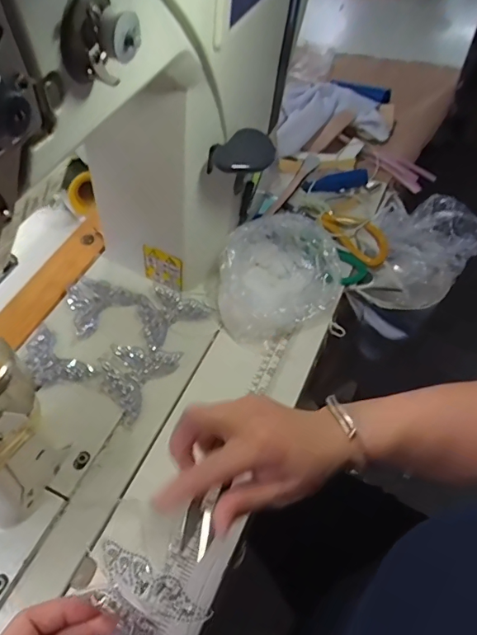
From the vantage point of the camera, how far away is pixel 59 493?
1.395ft

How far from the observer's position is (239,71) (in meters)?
0.514

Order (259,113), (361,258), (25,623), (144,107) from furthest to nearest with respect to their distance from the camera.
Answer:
(361,258) > (259,113) > (144,107) > (25,623)

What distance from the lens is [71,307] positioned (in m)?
0.538

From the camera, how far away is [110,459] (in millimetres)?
450

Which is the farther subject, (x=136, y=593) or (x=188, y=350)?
(x=188, y=350)

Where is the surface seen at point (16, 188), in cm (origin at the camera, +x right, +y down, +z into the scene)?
(-10.1, -5.9, 21.7)

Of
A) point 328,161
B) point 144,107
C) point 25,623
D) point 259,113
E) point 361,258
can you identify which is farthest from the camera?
point 328,161

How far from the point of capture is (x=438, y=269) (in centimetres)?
62.3

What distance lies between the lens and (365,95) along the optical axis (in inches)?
31.11

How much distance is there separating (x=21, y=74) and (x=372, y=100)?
0.724 meters

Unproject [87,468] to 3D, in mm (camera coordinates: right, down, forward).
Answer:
(-141, 141, 442)

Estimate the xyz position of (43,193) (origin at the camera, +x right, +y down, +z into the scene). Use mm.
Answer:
(-106, -68, 259)

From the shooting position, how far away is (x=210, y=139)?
16.62 inches

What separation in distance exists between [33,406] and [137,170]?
0.781 feet

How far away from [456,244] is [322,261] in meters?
0.190

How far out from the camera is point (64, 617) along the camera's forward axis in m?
0.284

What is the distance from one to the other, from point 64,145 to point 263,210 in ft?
1.545

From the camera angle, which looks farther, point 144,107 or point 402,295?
point 402,295

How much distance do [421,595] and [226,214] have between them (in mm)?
394

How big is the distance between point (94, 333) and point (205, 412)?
249mm

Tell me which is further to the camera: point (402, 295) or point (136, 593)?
point (402, 295)

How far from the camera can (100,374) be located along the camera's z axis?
0.492 metres
